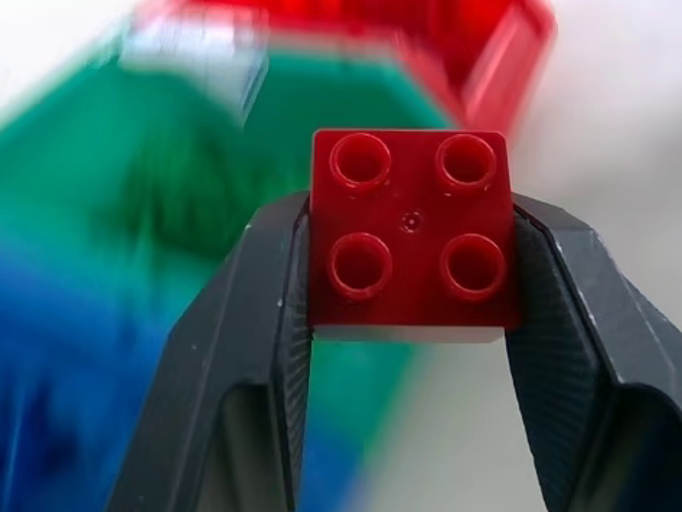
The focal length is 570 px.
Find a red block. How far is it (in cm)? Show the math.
Pixel: (413, 212)
Edge pixels: (413, 327), (415, 130)
Span in pixels = sqrt((415 - 413)**2 + (327 - 130)**2) = 197 px
True span ~ 3.0 cm
Depth = focal length * true span / span in pixels = 570 * 3.0 / 197 = 8.7 cm
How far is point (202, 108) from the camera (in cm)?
25.7
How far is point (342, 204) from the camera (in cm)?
8.7
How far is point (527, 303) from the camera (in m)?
0.077
